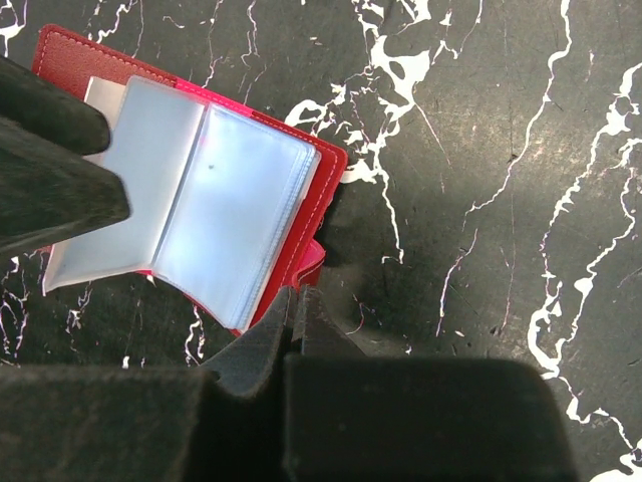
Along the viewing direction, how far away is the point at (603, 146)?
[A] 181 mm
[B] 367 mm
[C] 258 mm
[A] 181 mm

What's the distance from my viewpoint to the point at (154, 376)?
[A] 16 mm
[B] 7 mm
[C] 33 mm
[C] 33 mm

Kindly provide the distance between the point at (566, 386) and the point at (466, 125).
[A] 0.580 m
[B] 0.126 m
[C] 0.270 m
[B] 0.126 m

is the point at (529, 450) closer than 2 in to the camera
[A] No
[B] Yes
[B] Yes

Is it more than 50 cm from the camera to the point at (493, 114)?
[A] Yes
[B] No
[B] No

